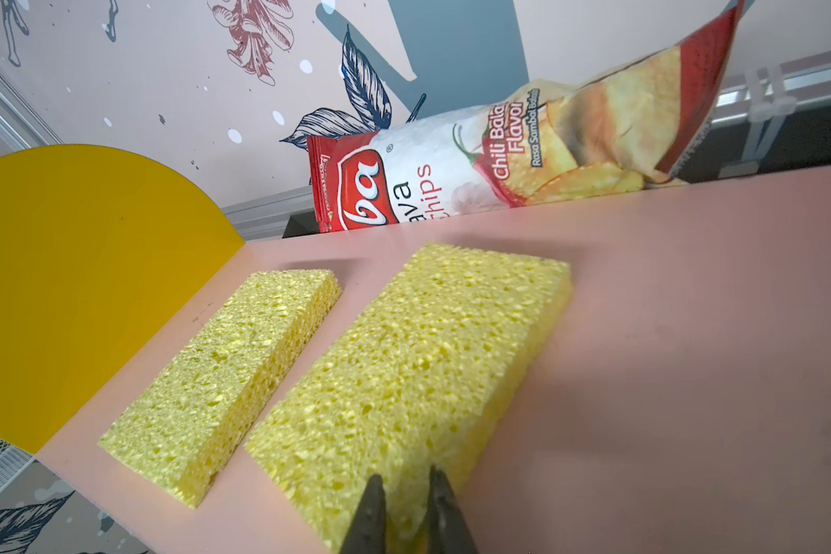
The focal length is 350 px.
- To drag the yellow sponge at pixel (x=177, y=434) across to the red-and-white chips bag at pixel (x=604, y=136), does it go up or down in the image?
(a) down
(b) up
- b
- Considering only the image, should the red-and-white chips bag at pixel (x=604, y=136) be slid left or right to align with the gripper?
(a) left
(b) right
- a
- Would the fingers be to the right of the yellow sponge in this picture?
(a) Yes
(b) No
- a
